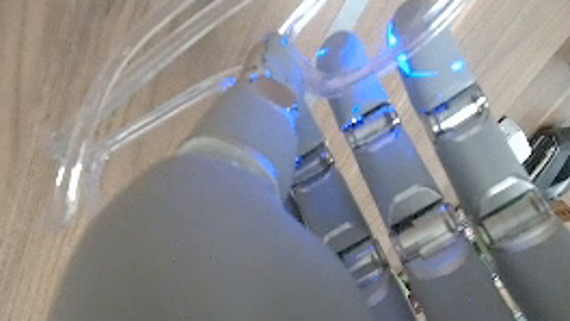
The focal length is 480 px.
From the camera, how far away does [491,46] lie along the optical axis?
1.341ft

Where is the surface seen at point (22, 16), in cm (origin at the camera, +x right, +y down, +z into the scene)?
(-10.5, -5.1, 20.6)

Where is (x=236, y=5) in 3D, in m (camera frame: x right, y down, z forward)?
(-0.023, -0.065, 0.243)

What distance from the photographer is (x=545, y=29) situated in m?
0.439

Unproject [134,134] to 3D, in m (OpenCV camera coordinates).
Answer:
(-0.078, -0.010, 0.255)

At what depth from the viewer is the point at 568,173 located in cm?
82.2

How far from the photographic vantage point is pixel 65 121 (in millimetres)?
243

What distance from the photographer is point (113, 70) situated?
23.8 centimetres

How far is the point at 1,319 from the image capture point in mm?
299

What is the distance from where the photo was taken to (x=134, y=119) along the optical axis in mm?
251

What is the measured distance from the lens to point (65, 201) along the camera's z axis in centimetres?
26.8

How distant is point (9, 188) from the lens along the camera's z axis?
0.248 meters
